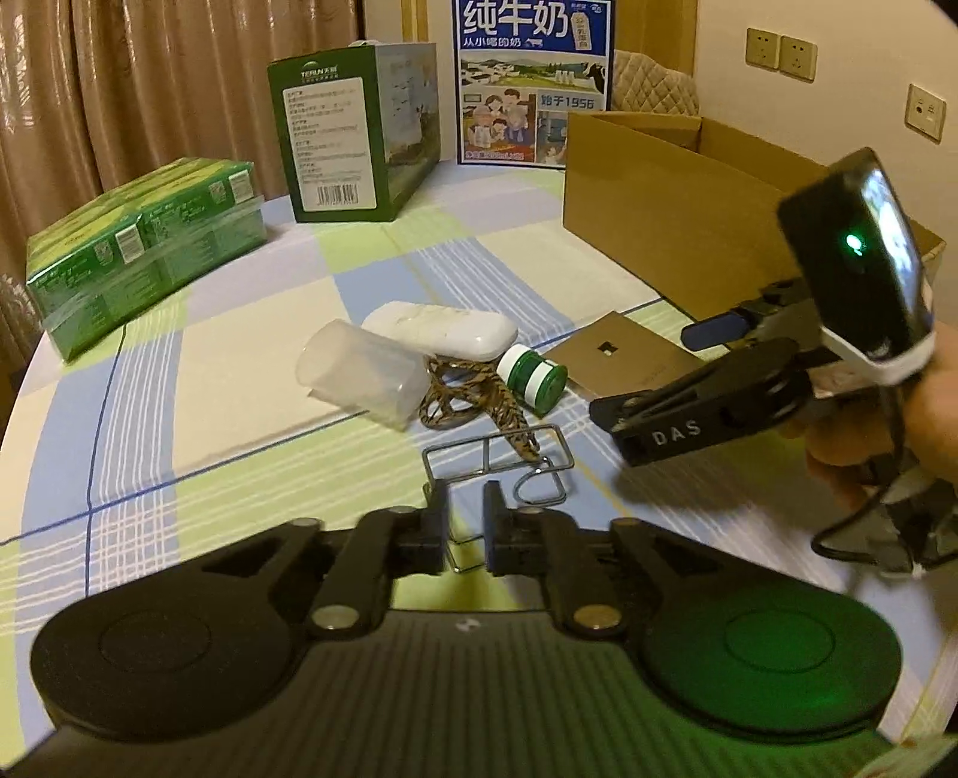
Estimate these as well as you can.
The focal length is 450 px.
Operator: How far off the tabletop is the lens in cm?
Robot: It's 19.2 cm up.
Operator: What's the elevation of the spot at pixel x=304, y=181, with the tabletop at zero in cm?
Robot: Its height is 5.4 cm.
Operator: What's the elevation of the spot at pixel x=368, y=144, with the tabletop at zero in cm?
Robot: It's 9.3 cm up.
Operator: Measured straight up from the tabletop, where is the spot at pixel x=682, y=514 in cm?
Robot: Its height is 0.0 cm.
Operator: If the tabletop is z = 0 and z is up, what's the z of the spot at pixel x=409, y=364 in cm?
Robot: Its height is 2.3 cm.
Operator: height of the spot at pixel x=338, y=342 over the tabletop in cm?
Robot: It's 2.7 cm up.
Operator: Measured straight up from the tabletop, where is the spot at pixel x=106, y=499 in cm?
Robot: It's 0.0 cm up.
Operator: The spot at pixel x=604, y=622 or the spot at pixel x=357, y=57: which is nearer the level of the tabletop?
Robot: It's the spot at pixel x=604, y=622.
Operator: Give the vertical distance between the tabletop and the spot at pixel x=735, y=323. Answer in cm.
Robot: Its height is 5.2 cm.
